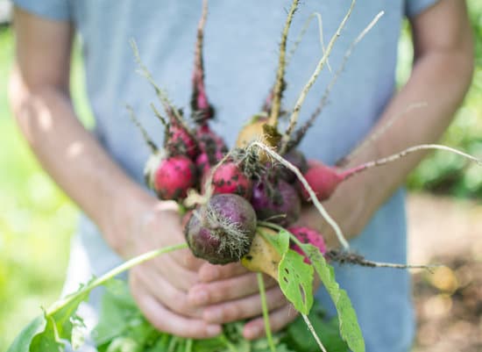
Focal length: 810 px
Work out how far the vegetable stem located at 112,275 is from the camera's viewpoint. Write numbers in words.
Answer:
Fifty-eight centimetres
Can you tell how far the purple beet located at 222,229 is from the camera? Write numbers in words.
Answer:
Fifty-four centimetres
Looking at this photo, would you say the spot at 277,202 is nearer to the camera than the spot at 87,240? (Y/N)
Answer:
Y
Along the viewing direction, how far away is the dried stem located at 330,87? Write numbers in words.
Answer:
Sixty-four centimetres
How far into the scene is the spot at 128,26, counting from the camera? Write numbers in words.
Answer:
Seventy-two centimetres
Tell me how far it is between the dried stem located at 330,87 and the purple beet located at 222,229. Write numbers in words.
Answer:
Seventeen centimetres
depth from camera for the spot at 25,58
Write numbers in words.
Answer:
Seventy-six centimetres
